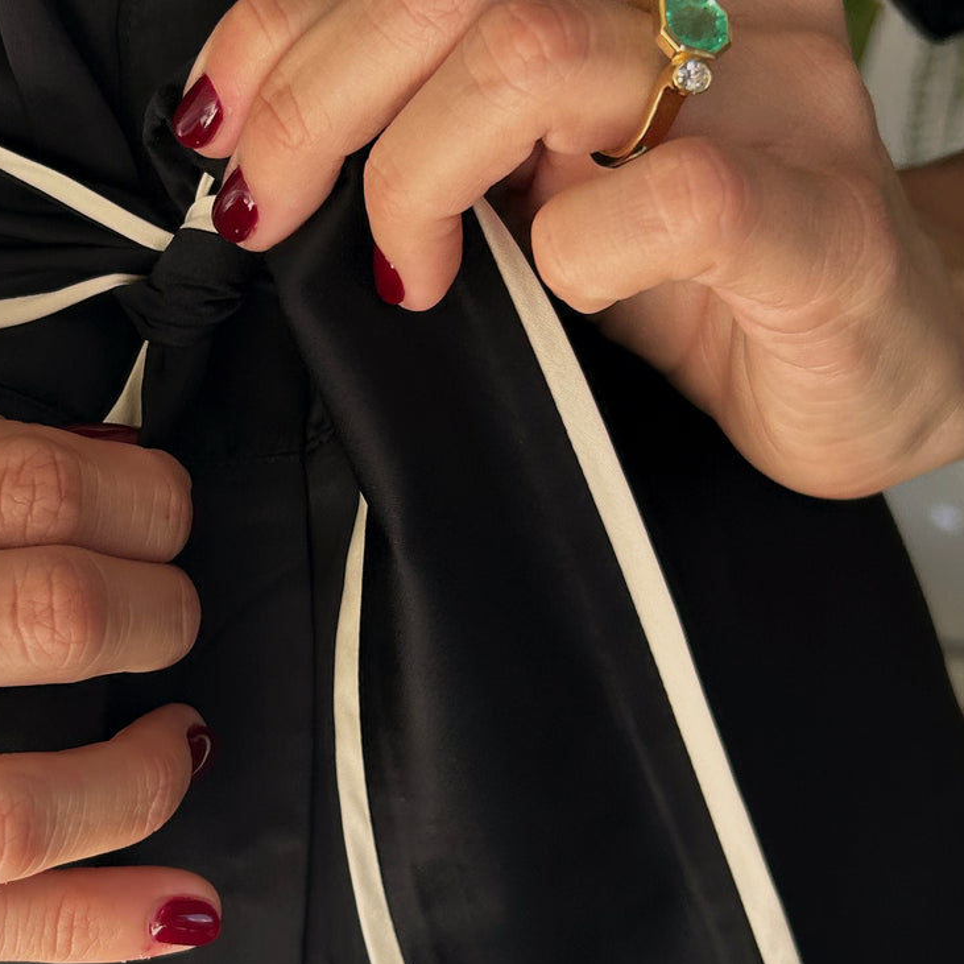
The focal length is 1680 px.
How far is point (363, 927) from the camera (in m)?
0.21
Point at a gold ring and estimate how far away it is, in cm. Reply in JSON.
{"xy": [683, 54], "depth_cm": 17.0}
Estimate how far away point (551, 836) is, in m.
0.20
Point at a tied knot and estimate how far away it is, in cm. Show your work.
Location: (190, 288)
Edge pixels: (136, 329), (245, 251)
Apparent size = sqrt((245 - 136)^2 + (329 - 251)^2) = 134 px
True size ≈ 1.7 cm
Distance from the camera = focal length * true size / apparent size = 1680 * 1.7 / 134 = 21.3 cm
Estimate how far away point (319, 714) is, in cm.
21.5
